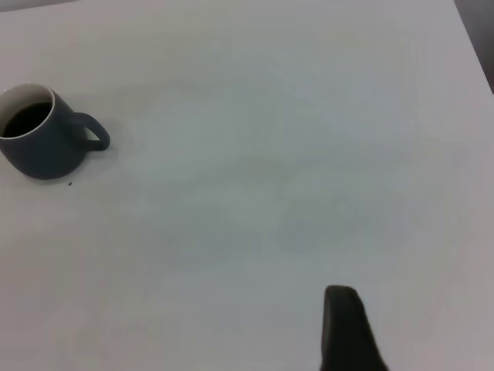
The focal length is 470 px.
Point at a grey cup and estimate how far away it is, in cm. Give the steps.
Location: (39, 139)
Edge pixels: (20, 170), (66, 103)
Size in the image = √((66 − 20)² + (170 − 103)²) = 81 px
True size ≈ 9.4 cm
Distance from the camera = focal length × true size ÷ size in the image = 470 × 9.4 ÷ 81 = 54.5 cm
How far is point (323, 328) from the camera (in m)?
0.459
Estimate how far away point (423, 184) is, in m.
0.526
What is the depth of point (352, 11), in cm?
66.9
